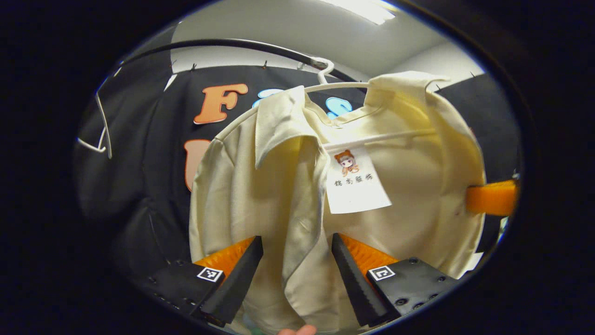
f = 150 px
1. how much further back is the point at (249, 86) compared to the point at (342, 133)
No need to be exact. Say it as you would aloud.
Twenty-two inches
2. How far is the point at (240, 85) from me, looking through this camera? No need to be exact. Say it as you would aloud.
Twenty-eight inches
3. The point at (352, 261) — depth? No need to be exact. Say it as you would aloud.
Three inches
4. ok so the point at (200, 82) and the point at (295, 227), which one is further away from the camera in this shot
The point at (200, 82)
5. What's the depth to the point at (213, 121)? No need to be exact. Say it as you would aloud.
Twenty-four inches
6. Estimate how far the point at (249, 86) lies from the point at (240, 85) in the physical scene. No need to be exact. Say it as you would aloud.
Two inches
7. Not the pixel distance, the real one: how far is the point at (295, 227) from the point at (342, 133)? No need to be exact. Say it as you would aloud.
Five inches
